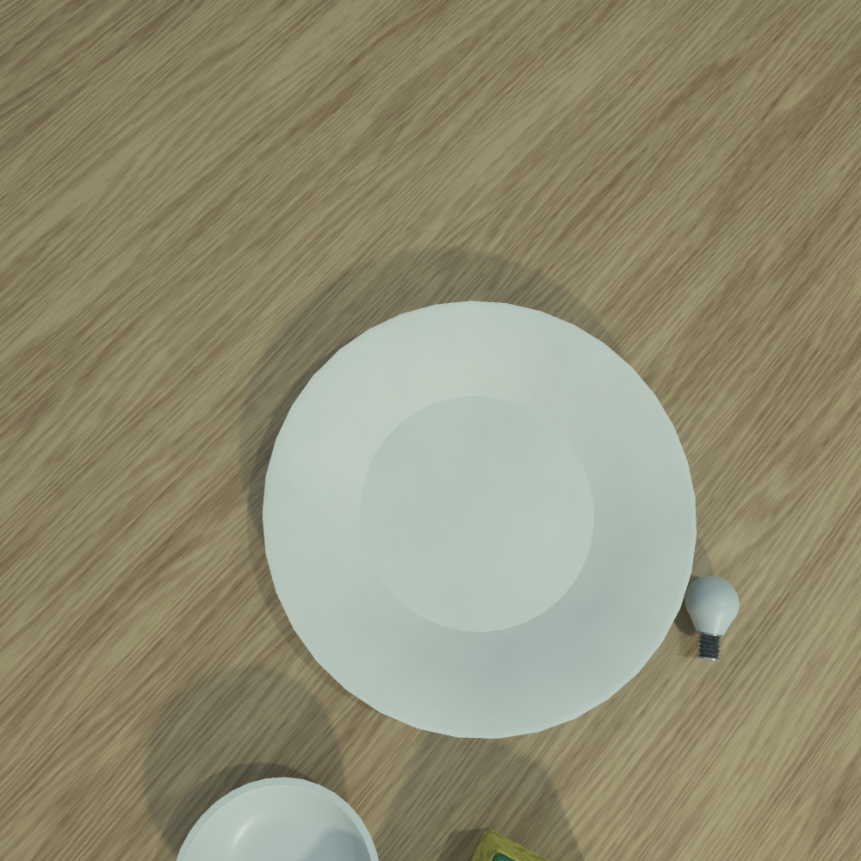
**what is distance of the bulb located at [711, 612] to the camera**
328 mm

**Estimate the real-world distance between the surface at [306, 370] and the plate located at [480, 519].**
116 mm

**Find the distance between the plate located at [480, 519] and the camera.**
348 mm

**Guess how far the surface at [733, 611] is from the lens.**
328 mm

